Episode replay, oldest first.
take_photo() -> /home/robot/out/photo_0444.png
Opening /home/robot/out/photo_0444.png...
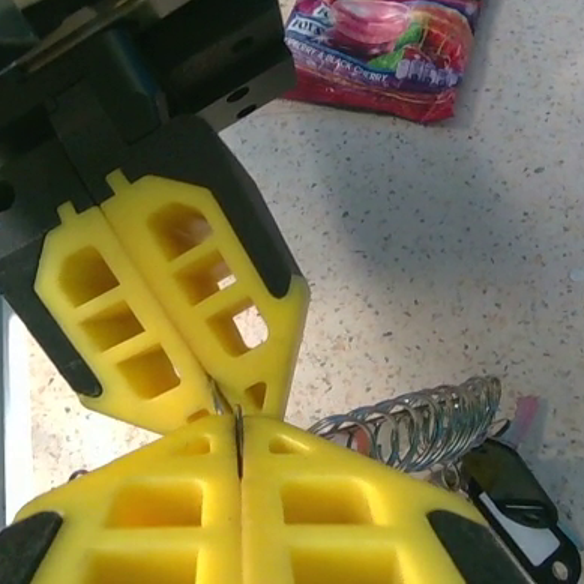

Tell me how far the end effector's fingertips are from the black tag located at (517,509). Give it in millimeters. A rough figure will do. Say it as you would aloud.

One hundred ninety-one millimetres.

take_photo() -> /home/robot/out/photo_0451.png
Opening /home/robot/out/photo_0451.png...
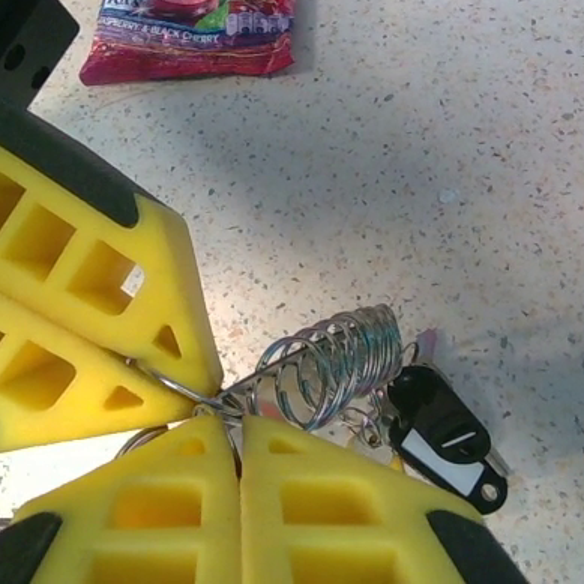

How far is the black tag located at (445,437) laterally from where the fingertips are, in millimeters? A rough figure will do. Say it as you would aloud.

Eighty-one millimetres right.

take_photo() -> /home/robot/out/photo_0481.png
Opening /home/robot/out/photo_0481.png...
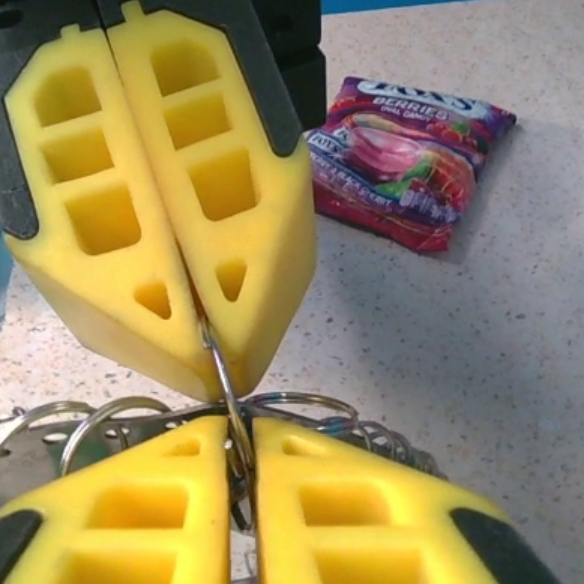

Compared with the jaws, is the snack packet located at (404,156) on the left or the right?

Right.

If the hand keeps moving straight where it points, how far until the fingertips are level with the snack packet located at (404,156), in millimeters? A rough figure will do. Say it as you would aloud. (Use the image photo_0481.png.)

Three hundred millimetres.

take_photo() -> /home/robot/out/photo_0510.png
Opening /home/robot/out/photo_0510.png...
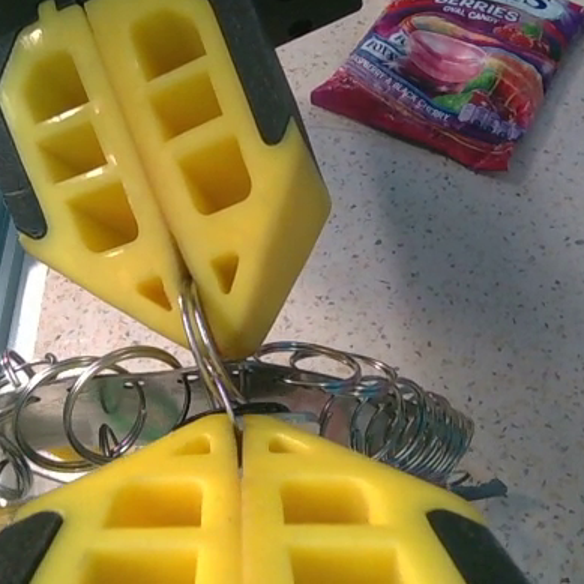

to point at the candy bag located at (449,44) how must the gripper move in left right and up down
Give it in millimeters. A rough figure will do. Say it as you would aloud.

One hundred thirty-three millimetres right and fourteen millimetres up.

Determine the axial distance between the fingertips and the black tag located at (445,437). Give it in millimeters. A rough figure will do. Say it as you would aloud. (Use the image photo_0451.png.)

One hundred two millimetres.

